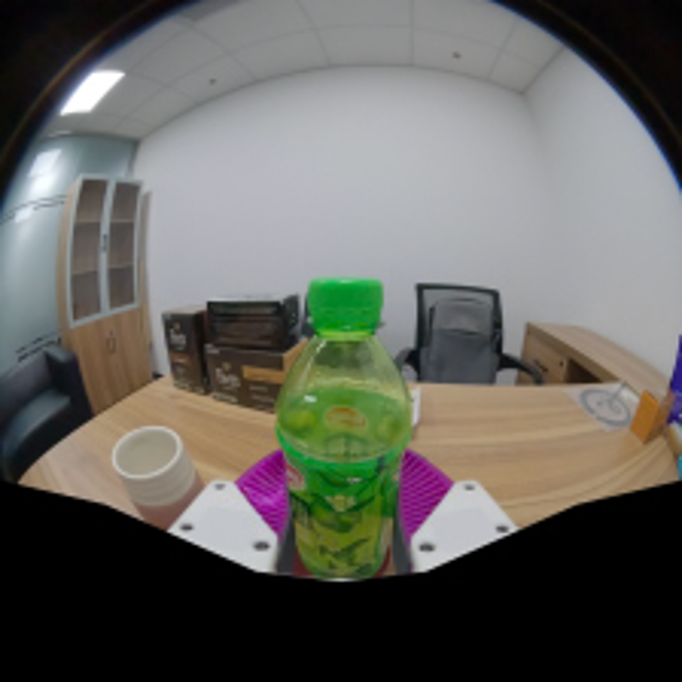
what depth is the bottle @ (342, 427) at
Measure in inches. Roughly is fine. 3 inches.
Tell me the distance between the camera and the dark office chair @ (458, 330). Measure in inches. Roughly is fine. 41 inches.
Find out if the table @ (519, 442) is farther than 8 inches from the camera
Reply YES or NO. YES.
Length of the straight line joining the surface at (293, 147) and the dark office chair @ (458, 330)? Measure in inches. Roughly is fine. 56 inches.
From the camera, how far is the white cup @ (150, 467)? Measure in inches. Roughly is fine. 7 inches.
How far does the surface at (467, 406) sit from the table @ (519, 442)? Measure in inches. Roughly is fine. 5 inches.
